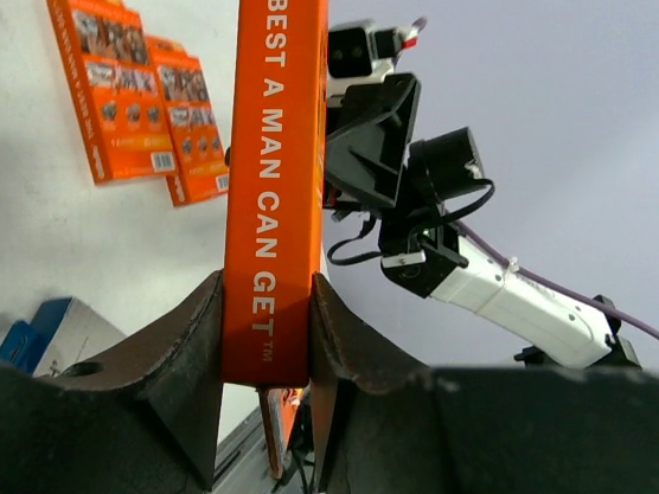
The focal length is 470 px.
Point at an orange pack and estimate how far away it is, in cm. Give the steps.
Position in the image: (280, 96)
Edges: (231, 158), (322, 163)
Span in pixels = sqrt((322 - 231)^2 + (163 - 158)^2) = 91 px
Actual span: about 2.5 cm
Distance = focal length * actual span / span in pixels = 470 * 2.5 / 91 = 12.9 cm
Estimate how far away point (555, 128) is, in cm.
80.1
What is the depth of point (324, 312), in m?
0.106
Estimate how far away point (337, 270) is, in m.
0.987
